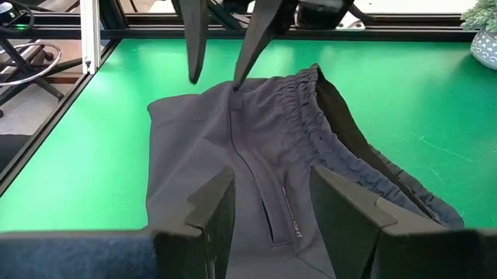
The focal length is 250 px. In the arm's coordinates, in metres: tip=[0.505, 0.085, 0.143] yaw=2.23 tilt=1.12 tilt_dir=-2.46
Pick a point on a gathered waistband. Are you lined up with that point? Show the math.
Gathered waistband: at (311, 127)
Where the gripper would land if lowered straight down: (269, 261)
Error right in the image ~ 0.044 m
Error up in the image ~ 0.108 m
Image right, in the arm's axes = (cos(yaw), sin(yaw)) = (cos(2.23), sin(2.23)) = (-0.612, 0.790)
Image up, in the arm's axes = (-sin(yaw), cos(yaw)) = (-0.790, -0.612)
Move = error right * image right + error up * image up = 0.044 * (-0.612, 0.790) + 0.108 * (-0.790, -0.612) = (-0.112, -0.031) m
Goal = tip + move = (0.505, 0.085) + (-0.112, -0.031) = (0.393, 0.054) m
Distance to move = sqrt((-0.112)**2 + (-0.031)**2) = 0.116 m
Lined up (within 0.02 m)? 0.116 >= 0.02, so no
